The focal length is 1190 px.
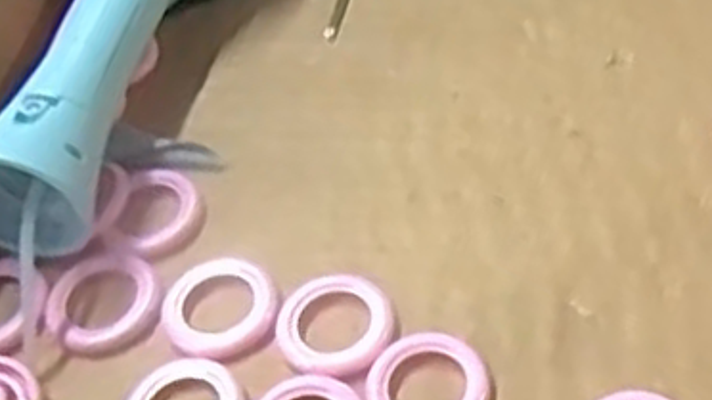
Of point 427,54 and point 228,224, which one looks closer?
point 228,224

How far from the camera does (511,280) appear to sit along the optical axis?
15.47 inches

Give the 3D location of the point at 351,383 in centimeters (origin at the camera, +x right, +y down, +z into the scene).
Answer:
(-0.1, 5.7, 37.2)

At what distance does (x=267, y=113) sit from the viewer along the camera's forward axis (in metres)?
0.460

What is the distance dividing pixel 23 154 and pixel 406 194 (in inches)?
5.05

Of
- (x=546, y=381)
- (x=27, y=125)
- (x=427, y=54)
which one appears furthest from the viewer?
(x=427, y=54)

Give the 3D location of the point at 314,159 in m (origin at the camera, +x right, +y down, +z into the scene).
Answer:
(-0.015, -0.015, 0.438)

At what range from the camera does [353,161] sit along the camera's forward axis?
43.5cm

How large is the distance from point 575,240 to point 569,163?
34 mm

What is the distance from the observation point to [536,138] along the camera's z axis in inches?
16.99

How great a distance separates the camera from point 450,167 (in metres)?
0.429

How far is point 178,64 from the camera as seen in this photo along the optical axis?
485mm

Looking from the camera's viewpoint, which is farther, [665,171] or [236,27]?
[236,27]

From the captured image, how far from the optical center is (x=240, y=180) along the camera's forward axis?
1.430 ft

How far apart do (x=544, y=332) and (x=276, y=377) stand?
8.5cm

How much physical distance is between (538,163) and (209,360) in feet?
0.440

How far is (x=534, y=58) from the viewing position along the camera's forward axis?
459 millimetres

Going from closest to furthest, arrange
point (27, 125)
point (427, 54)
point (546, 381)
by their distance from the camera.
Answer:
point (546, 381) < point (27, 125) < point (427, 54)

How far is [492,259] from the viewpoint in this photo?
400 mm

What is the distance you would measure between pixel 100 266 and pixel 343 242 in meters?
0.083

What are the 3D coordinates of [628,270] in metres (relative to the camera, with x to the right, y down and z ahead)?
(0.090, 0.024, 0.387)

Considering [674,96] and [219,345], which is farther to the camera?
[674,96]

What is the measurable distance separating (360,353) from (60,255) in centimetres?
11.1
